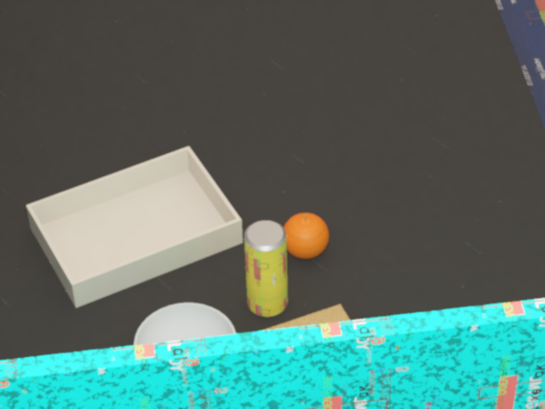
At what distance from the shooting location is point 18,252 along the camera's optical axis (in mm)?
2059

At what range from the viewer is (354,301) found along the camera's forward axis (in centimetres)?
198.5

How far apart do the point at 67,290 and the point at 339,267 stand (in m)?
0.365

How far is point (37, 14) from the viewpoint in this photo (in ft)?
7.975

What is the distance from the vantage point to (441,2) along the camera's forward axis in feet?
7.974

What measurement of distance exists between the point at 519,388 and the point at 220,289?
74.7cm

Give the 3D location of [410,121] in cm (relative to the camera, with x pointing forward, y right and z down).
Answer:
(223.2, 20.5, -12.3)

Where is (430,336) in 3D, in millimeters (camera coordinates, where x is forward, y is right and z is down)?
(1249, 131, 110)

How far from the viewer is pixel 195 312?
1940mm

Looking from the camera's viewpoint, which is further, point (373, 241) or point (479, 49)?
point (479, 49)

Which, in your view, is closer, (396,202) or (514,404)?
(514,404)

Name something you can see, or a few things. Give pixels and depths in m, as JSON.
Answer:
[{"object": "tray", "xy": [134, 225], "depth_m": 2.087}]

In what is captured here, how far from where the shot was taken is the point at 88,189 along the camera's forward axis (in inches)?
82.31

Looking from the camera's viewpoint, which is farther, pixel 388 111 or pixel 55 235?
pixel 388 111

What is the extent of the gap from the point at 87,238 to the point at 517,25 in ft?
5.352

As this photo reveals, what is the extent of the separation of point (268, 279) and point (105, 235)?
0.283 m

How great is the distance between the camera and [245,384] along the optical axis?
1262 mm

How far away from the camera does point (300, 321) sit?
1.921 meters
